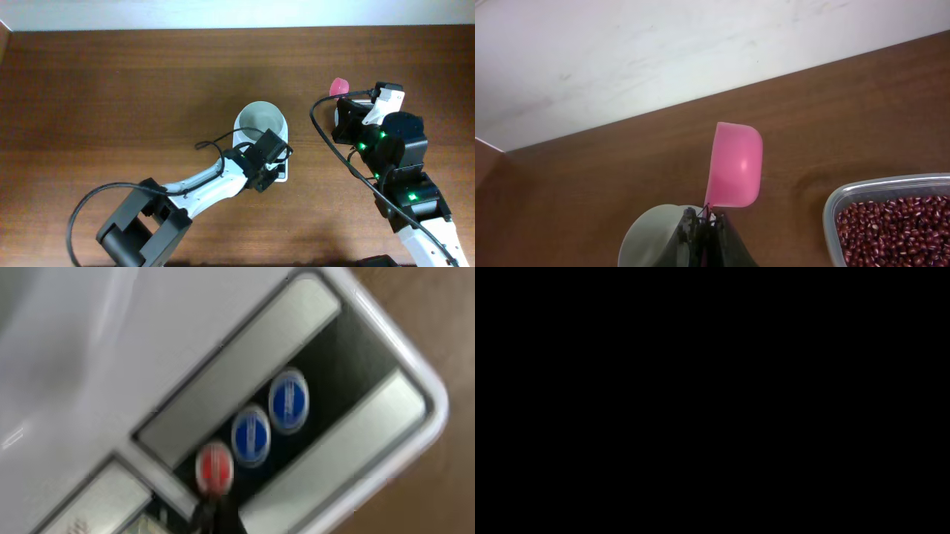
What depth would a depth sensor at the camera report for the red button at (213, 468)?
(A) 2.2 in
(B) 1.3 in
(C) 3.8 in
(C)
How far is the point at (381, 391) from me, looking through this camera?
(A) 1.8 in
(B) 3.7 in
(B)
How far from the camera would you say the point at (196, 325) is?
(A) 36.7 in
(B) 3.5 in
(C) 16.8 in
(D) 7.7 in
(B)
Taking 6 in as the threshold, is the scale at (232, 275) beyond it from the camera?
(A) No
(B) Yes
(A)
